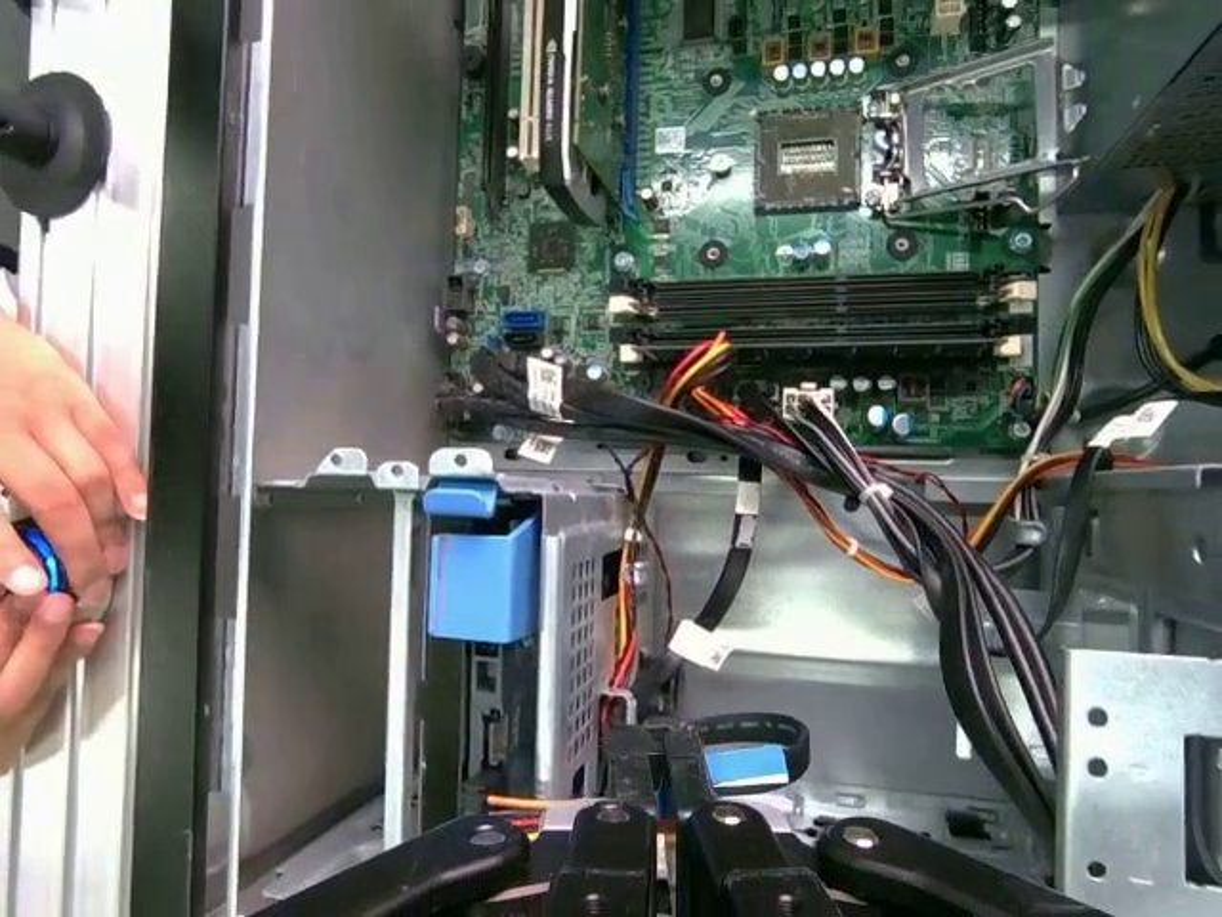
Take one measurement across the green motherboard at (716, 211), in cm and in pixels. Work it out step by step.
Real span ≈ 24.3 cm
Opposite edges: (459, 199), (1038, 227)
Apparent span = √((1038 - 459)² + (227 - 199)²) = 580 px
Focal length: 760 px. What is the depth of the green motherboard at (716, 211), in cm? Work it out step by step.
Depth = focal length × real span / apparent span = 760 × 24.3 / 580 = 31.8 cm
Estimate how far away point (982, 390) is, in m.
0.290
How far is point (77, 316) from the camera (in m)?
0.428
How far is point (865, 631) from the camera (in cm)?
31.3
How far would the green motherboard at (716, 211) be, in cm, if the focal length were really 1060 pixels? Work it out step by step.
Depth = focal length × real span / apparent span = 1060 × 24.3 / 580 = 44.4 cm
